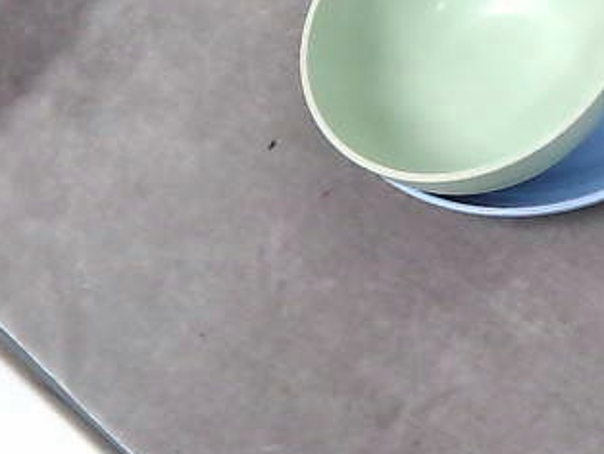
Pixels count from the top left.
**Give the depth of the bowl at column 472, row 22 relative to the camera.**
15.6 in

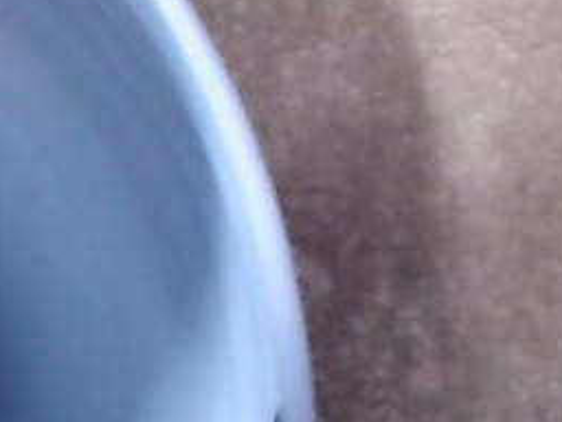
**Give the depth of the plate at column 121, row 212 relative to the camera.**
5.8 in

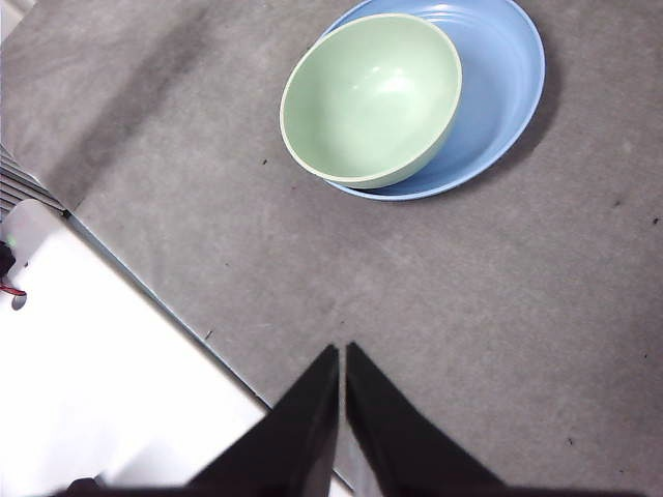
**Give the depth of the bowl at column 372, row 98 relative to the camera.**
15.5 in

